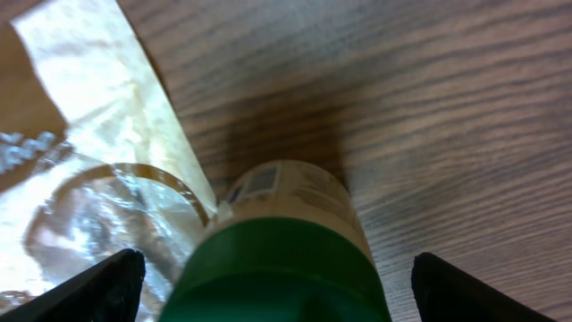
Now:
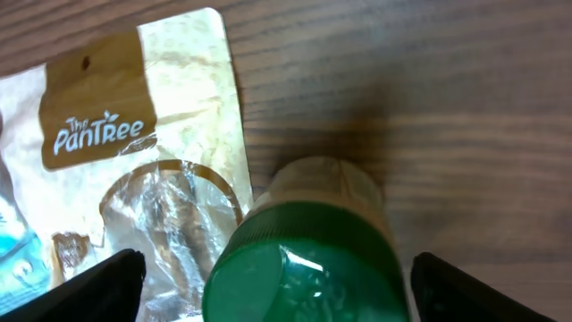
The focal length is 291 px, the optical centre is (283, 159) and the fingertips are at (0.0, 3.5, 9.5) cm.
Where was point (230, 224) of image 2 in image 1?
[193, 223]
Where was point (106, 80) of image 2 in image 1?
out of view
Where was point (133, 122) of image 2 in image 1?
[38, 135]
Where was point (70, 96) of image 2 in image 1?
out of view
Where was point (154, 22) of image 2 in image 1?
[30, 13]
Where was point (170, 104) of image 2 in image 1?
[78, 102]
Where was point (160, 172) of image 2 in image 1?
[89, 184]
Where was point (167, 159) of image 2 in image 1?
[94, 167]
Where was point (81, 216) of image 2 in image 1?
[10, 268]
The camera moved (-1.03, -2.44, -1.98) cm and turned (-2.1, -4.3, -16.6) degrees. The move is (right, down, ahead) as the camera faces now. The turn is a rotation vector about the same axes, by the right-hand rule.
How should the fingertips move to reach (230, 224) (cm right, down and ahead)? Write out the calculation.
Same point in image 1: (193, 223)
Lens distortion: small
Corrected for the turn = (193, 223) rotated by (2.1, 4.3, 16.6) degrees = (204, 186)
Disparity in y = 186 - 224 = -38 px
Pixels from centre = 186 - 159 = 27 px
Depth = (focal length * move down - pixels from centre * move ahead) / disparity = (291 * (-2.44) - 27 * (-1.98)) / (-38) = (-710.04 - (-53.46)) / (-38) = -656.58 / (-38) = 17.3 cm
Right of the camera = (x - centre x) * depth / focal length = (230 - 283) * 17.3 / 291 = -3.2 cm
Down from the camera = (y - centre y) * depth / focal length = (224 - 159) * 17.3 / 291 = 3.9 cm
Offset = (right, down, depth) - fingertips = (-3.2, 3.9, 17.3) - (0.0, 3.5, 9.5) = (-3.2, 0.4, 7.8) cm
Would the fingertips close on that exact spot? no
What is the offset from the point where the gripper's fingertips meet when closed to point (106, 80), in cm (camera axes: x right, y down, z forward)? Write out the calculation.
Same point in image 1: out of view, so can't triangulate
Depth by eye ~ 15.3 cm
Right of the camera = (x - centre x) * depth / focal length = (106 - 283) * 15.3 / 291 = -9.3 cm
Down from the camera = (y - centre y) * depth / focal length = (80 - 159) * 15.3 / 291 = -4.2 cm
Offset = (right, down, depth) - fingertips = (-9.3, -4.2, 15.3) - (0.0, 3.5, 9.5) = (-9.3, -7.7, 5.8) cm
Would the fingertips close on that exact spot? no
